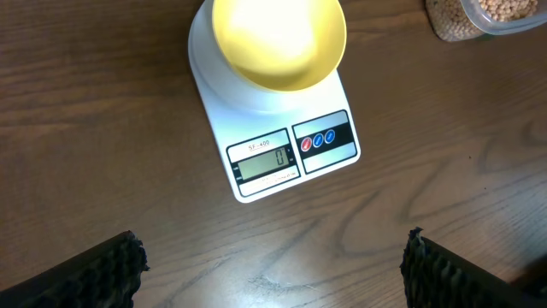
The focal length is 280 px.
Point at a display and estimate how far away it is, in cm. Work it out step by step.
Location: (272, 159)
Edge pixels: (241, 171), (287, 155)
Apparent size = √((287 − 241)² + (171 − 155)²) = 49 px
Physical size ≈ 5.1 cm
Depth = focal length × physical size / apparent size = 280 × 5.1 / 49 = 29.1 cm
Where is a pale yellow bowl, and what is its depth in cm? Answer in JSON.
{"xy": [279, 37], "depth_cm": 27.8}
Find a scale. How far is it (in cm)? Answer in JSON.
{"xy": [285, 136], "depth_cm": 29.4}
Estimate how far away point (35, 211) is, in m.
0.256
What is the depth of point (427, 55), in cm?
37.0
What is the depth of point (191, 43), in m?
0.269
